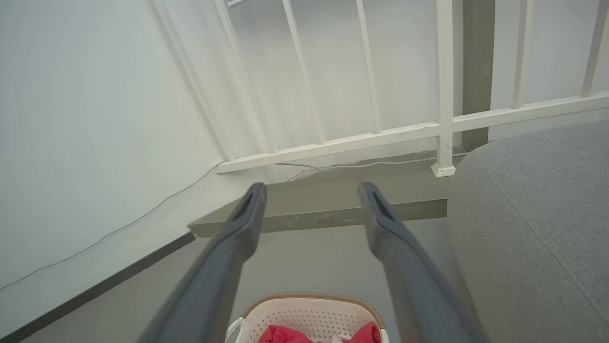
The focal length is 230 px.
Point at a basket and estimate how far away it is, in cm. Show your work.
Position in the image: (324, 316)
Opposite edges: (239, 317), (381, 317)
Size in the image = 381 − 239 = 142 px
Real size ≈ 28.2 cm
Distance from the camera = focal length × real size ÷ size in the image = 230 × 28.2 ÷ 142 = 45.7 cm
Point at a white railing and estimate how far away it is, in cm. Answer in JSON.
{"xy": [451, 124], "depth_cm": 71.5}
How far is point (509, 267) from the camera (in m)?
0.28
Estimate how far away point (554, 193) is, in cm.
27.6
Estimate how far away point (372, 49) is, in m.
0.86
